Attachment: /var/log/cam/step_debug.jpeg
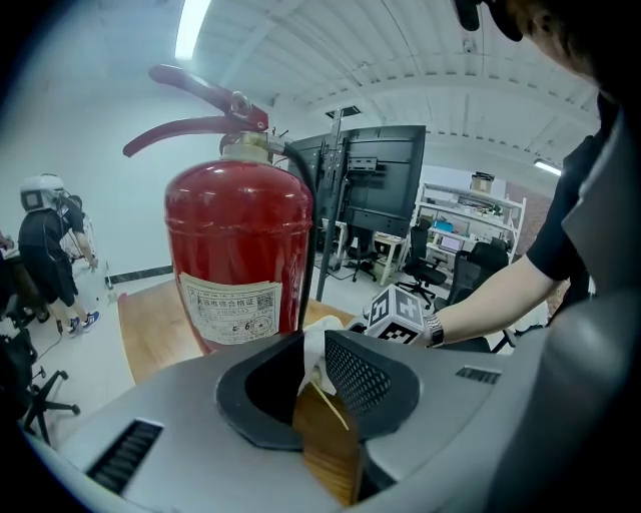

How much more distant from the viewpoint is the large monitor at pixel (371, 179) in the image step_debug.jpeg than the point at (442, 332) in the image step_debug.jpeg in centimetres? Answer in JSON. {"answer_cm": 69.8}
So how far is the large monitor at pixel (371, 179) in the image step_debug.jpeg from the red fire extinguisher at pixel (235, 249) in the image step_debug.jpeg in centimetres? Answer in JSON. {"answer_cm": 100.3}
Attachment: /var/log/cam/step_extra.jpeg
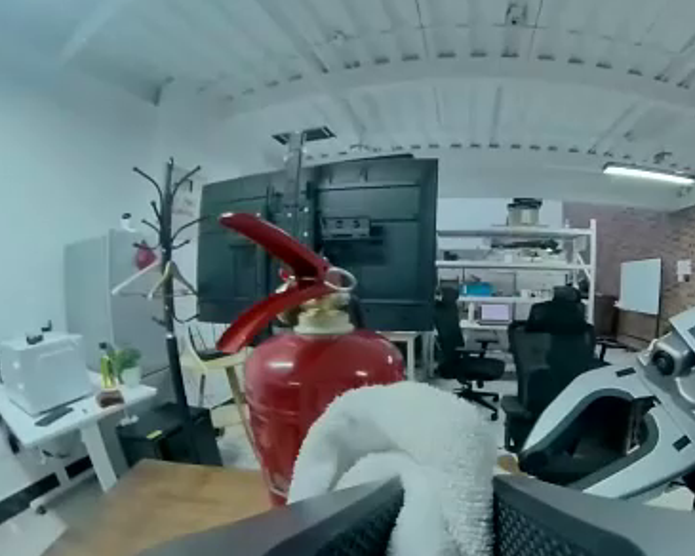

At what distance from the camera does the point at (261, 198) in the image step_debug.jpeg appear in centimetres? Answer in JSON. {"answer_cm": 8.3}
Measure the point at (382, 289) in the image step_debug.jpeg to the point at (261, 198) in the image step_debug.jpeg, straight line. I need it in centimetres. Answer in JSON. {"answer_cm": 243.5}
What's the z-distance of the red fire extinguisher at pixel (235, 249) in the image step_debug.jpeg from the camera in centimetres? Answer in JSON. {"answer_cm": 8.3}
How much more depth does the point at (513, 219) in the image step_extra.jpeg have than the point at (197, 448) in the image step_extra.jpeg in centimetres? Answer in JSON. {"answer_cm": 174.5}
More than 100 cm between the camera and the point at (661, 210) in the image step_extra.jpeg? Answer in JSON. {"answer": true}
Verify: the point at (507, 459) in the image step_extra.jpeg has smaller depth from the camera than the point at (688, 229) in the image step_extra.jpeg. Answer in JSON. {"answer": true}
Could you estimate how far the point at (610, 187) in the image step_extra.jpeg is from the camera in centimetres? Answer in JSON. {"answer_cm": 285.6}
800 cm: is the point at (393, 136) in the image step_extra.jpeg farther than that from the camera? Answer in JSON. {"answer": false}
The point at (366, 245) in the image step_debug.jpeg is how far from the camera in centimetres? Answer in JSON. {"answer_cm": 219.6}
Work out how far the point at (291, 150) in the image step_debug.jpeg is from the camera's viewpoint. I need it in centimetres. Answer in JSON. {"answer_cm": 13.8}
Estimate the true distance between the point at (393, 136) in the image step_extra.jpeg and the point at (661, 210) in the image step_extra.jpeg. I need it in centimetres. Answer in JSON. {"answer_cm": 402.8}
